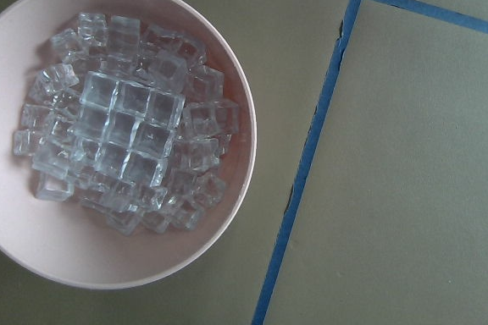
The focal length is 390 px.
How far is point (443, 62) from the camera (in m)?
0.337
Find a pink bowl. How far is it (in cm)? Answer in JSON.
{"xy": [64, 242], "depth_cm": 29.1}
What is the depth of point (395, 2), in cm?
33.6
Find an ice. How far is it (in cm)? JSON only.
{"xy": [53, 189], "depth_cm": 30.2}
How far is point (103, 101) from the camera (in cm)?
29.1
